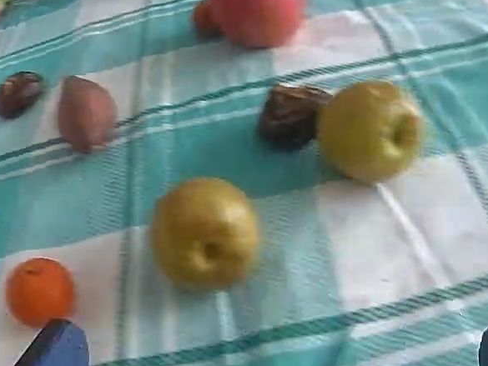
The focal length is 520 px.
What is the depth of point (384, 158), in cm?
23.2
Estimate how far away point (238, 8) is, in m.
0.335
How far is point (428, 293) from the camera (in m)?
0.205
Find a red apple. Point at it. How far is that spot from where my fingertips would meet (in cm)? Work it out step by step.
Where the fingertips would meet: pixel (285, 323), depth ≈ 12.9 cm
Red apple: pixel (256, 1), depth ≈ 32.9 cm
Ahead = object depth − fingertip depth = 32.9 − 12.9 = 20.0 cm
Right of the fingertips ≈ -1.8 cm
Down from the fingertips ≈ -15.7 cm
Straight-line distance = √(ahead² + right² + down²) = √(20.0² + (-1.8)² + (-15.7)²) = 25.5 cm
